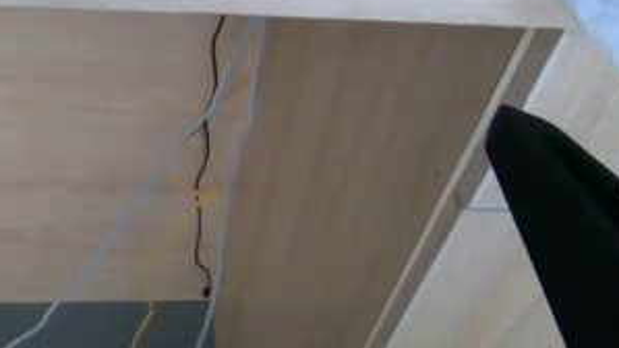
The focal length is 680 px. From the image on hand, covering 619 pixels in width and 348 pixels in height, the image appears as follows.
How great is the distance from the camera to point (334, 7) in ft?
1.020

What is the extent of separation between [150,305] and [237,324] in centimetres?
25.4

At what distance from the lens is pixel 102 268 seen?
1160 millimetres

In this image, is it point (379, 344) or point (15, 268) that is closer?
point (379, 344)

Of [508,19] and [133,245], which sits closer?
[508,19]

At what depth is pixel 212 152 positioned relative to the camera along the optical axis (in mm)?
996

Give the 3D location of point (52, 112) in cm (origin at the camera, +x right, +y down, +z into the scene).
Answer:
(-35.2, -8.4, 89.4)

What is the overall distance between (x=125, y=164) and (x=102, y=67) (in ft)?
0.599

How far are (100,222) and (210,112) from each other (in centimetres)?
29.3

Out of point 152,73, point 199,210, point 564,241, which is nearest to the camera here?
point 564,241

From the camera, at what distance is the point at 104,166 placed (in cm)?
98.9

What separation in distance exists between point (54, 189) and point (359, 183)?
58.6 centimetres

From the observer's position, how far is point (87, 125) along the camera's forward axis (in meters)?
0.926

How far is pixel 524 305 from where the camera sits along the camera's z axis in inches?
21.76

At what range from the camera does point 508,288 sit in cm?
53.0

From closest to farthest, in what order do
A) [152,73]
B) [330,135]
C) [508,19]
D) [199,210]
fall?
[508,19]
[330,135]
[152,73]
[199,210]

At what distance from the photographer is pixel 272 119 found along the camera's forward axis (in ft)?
2.765

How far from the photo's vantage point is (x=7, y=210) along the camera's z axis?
101.0cm

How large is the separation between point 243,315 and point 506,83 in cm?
67.2

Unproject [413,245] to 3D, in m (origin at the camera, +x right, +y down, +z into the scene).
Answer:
(0.071, 0.051, 0.513)

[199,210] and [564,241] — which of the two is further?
[199,210]

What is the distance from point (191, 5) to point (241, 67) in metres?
0.609

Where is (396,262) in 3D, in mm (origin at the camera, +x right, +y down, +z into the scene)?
(62, 66, 538)
